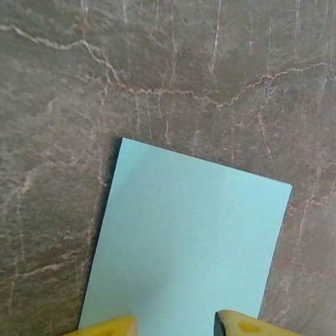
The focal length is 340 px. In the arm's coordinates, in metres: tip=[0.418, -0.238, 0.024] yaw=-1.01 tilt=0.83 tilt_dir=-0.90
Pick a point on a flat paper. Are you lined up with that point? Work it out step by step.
Flat paper: pixel (186, 238)
Going straight down, the gripper lands at: (149, 313)
Error right in the picture ≈ 0.017 m
Error up in the picture ≈ 0.019 m
Picture right, in the arm's axes = (cos(yaw), sin(yaw)) = (cos(-1.01), sin(-1.01)) = (0.532, -0.847)
Picture up, in the arm's axes = (-sin(yaw), cos(yaw)) = (0.847, 0.532)
Move = error right × picture right + error up × picture up = 0.017 × (0.532, -0.847) + 0.019 × (0.847, 0.532) = (0.025, -0.004) m
Goal = tip + move = (0.418, -0.238) + (0.025, -0.004) = (0.443, -0.242) m
Length of the move = √(0.025² + (-0.004)²) = 0.025 m
Lined up (within 0.02 m)? 0.025 ≥ 0.02, so no
